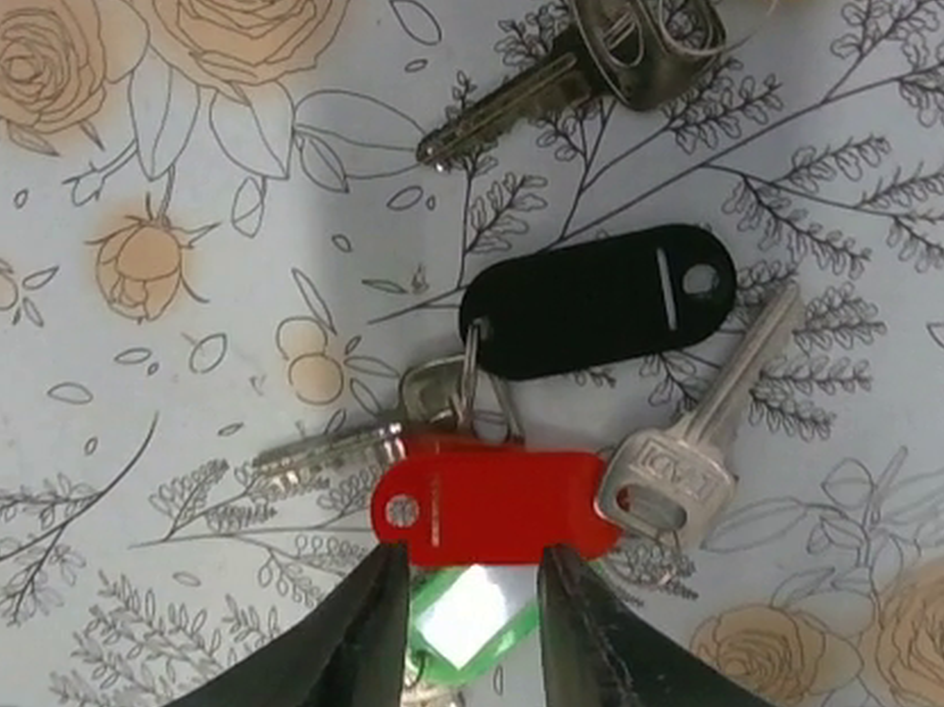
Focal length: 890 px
<question>The red key at (462, 508) — depth? In millimeters, please.</question>
<answer>167 mm</answer>
<question>Measured side to side, is the red key at (462, 508) larger than 38 mm? (yes/no)</question>
<answer>no</answer>
<question>Looking at this picture, how long is the red key at (462, 508)? In millimeters, please.</question>
<answer>41 mm</answer>
